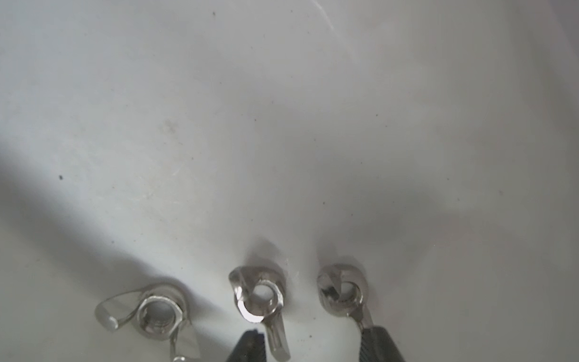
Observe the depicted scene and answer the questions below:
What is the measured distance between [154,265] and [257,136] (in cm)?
5.9

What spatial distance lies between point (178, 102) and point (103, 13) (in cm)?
3.3

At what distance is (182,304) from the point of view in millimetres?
124

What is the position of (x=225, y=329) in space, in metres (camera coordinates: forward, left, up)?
(0.131, 0.026, -0.054)

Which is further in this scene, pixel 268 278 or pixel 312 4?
pixel 268 278

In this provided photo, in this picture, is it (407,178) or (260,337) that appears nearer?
(260,337)

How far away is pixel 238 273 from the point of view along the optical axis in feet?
0.41

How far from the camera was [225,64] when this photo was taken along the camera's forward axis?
101mm

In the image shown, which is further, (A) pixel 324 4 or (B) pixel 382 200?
(B) pixel 382 200

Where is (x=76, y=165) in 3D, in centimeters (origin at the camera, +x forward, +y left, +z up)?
(10.4, 7.1, 0.5)

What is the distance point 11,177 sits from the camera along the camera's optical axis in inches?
4.00

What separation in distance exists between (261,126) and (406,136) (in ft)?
0.17

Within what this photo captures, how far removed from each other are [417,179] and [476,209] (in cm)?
3.0

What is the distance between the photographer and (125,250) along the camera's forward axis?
0.377ft

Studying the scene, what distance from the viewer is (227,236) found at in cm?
12.0

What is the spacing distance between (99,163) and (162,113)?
0.088 feet

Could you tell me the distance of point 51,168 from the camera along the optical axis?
0.10 meters

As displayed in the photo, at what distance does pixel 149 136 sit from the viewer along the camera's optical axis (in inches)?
4.10

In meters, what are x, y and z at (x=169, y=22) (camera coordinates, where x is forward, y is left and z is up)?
(0.096, 0.038, 0.047)

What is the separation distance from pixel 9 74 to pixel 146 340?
100 millimetres

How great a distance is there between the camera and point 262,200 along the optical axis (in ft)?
0.38
